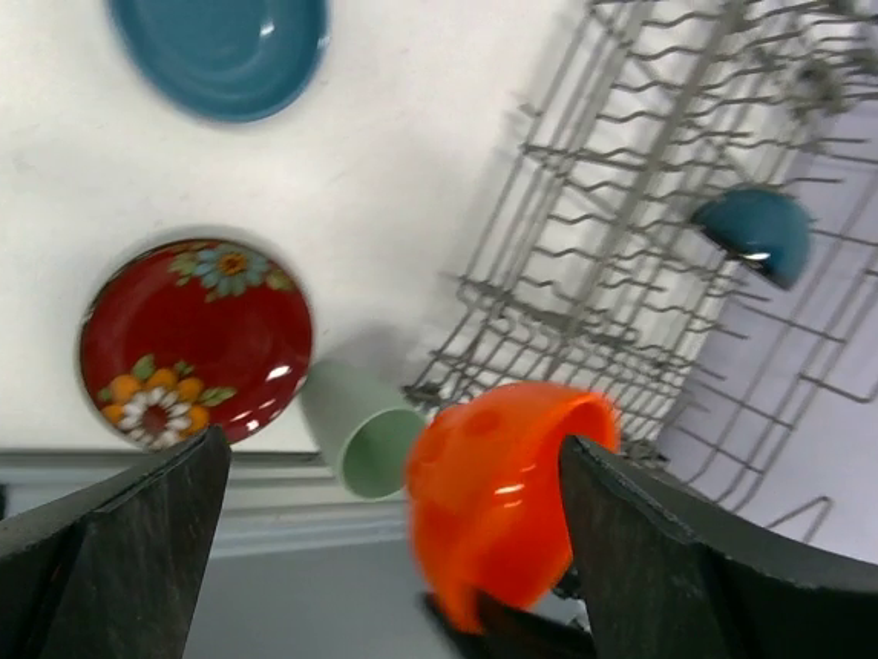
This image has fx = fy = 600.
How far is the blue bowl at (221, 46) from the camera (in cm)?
32.4
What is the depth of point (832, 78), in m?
0.661
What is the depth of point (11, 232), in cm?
33.9
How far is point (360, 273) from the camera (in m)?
0.471
